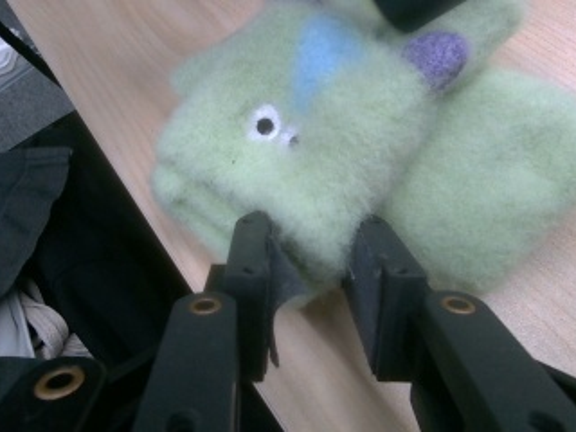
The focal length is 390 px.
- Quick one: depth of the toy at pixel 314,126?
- 3 in.
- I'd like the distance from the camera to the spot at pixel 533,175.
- 4 in.
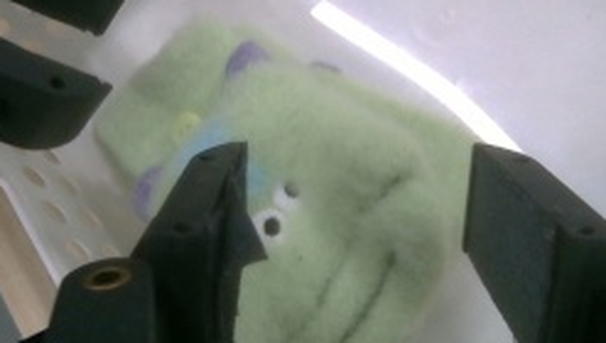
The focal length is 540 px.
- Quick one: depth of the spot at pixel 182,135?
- 6 in.
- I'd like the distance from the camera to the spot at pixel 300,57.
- 8 in.
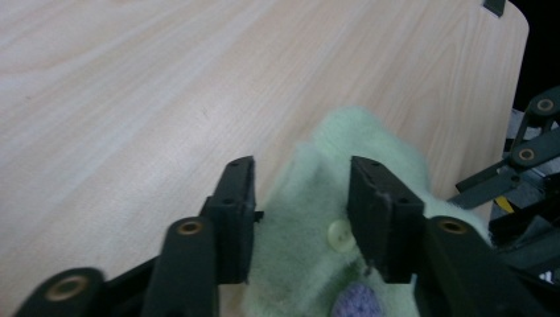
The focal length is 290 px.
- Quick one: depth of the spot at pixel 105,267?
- 4 in.
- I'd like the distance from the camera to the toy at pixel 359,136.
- 6 in.
